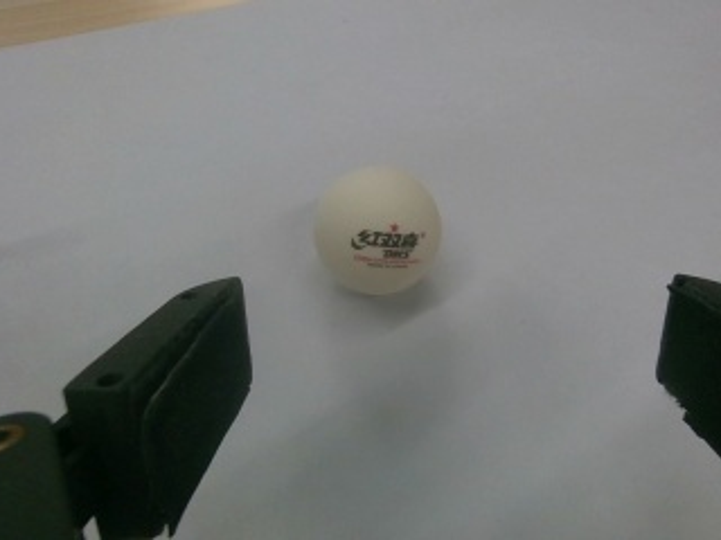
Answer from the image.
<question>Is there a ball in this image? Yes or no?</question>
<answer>yes</answer>
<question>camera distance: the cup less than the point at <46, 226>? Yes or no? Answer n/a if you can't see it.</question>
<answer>n/a</answer>
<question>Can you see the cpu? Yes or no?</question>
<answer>no</answer>
